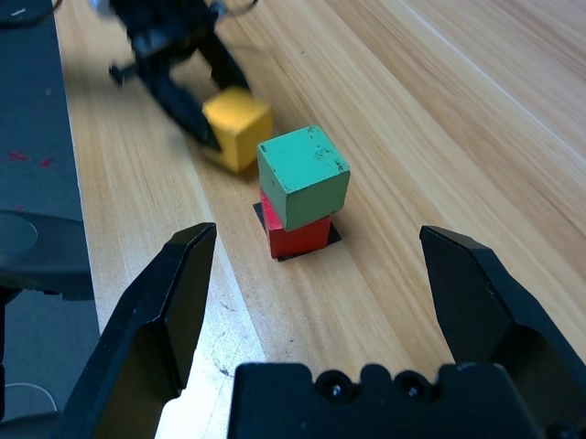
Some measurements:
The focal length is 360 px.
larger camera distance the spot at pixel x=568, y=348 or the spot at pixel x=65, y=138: the spot at pixel x=65, y=138
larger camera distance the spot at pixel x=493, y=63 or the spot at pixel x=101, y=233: the spot at pixel x=493, y=63
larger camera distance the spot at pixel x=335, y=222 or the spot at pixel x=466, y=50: the spot at pixel x=466, y=50
